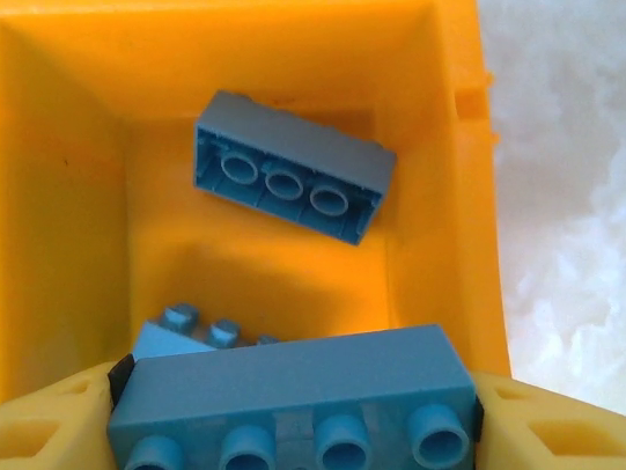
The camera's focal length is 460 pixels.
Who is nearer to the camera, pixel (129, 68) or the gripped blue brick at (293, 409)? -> The gripped blue brick at (293, 409).
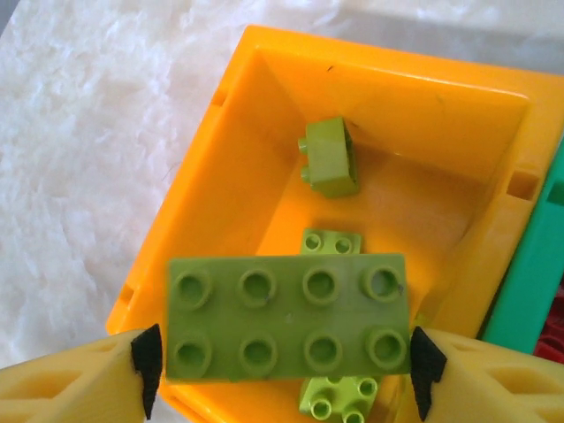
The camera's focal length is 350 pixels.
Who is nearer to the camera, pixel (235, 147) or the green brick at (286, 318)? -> The green brick at (286, 318).
